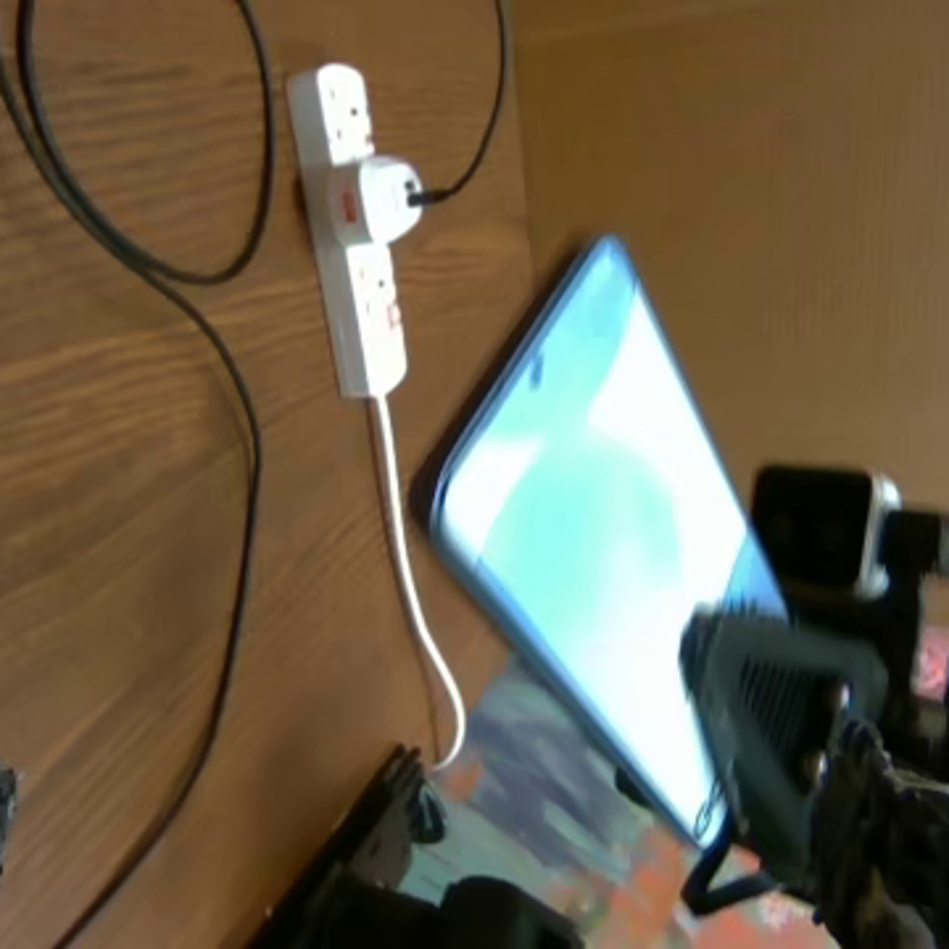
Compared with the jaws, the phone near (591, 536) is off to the right.
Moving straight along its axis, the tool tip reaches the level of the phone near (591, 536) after 8.4 cm.
